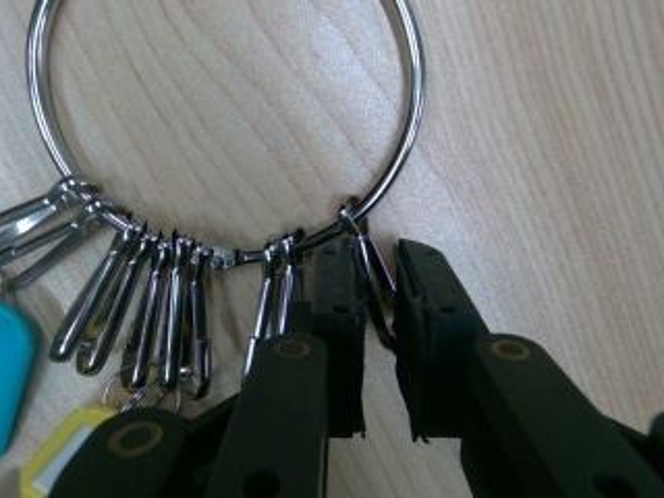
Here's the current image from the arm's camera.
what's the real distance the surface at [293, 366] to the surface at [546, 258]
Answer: It's about 8.0 centimeters.
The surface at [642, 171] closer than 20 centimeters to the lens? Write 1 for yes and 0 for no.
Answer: 1
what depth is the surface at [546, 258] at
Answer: The depth is 11.5 centimeters.
